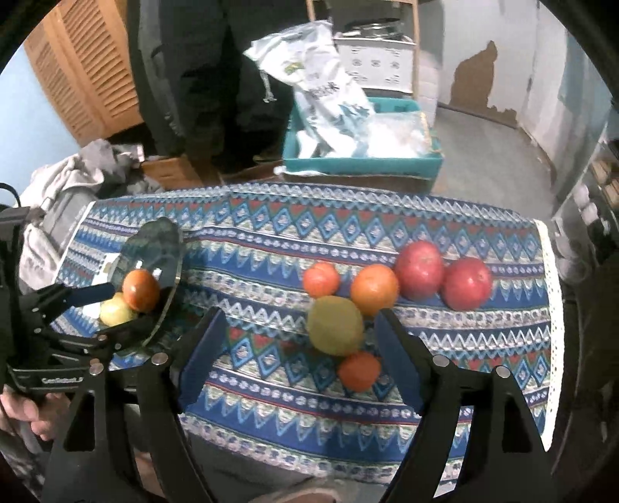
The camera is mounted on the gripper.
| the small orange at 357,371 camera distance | 224 millimetres |
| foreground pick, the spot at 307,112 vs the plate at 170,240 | the plate at 170,240 |
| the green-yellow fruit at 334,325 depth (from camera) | 235 millimetres |
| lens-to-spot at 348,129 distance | 486 millimetres |
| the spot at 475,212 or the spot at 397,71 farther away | the spot at 397,71 |
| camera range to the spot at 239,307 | 312 millimetres |
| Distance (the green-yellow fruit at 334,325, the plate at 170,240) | 313 millimetres |
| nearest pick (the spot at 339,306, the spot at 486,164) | the spot at 339,306 |
